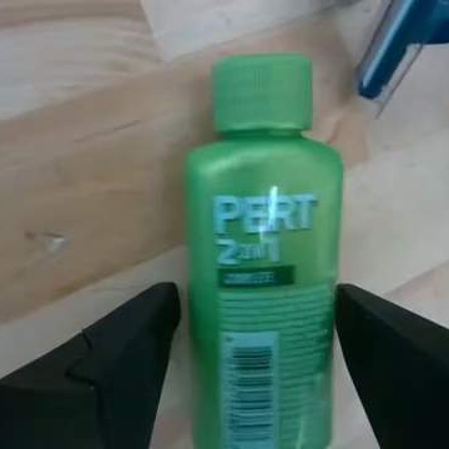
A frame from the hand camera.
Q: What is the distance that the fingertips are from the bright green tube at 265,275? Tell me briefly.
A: 1.2in in a straight line.
